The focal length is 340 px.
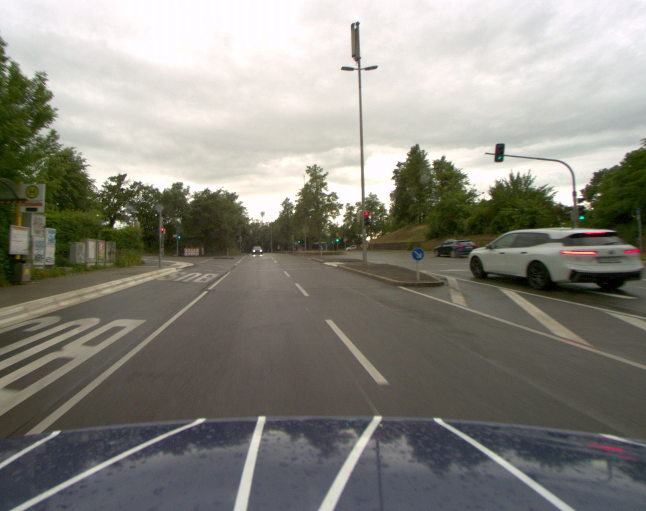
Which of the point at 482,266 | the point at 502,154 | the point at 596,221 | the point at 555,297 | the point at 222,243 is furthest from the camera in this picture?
the point at 222,243

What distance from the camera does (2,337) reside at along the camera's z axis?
5.14 m

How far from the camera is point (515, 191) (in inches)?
1391

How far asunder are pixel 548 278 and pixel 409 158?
57.0 meters

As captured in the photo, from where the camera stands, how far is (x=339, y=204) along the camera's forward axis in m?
45.5

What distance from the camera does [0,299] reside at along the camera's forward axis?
24.1 ft

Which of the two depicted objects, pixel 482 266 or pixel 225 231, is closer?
pixel 482 266

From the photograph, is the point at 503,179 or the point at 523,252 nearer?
the point at 523,252

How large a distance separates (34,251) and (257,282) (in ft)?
27.2

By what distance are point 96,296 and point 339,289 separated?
768 centimetres

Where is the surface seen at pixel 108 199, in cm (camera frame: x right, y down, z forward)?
(-2815, -727, 4030)

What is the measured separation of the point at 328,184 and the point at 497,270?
37.0 m

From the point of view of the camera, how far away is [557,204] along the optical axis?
35860 mm

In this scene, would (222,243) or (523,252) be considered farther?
(222,243)

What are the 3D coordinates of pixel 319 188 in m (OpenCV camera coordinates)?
(-0.96, -8.69, 44.81)

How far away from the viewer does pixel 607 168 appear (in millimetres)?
48223

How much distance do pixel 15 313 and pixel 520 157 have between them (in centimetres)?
2470

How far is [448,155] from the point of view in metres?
69.2

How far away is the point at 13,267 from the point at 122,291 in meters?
3.34

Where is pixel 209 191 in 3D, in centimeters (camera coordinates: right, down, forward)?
(-1787, -988, 5018)

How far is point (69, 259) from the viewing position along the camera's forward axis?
13.1 meters

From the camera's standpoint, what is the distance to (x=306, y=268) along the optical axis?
2132 centimetres

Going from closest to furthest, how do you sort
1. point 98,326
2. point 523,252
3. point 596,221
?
1. point 98,326
2. point 523,252
3. point 596,221
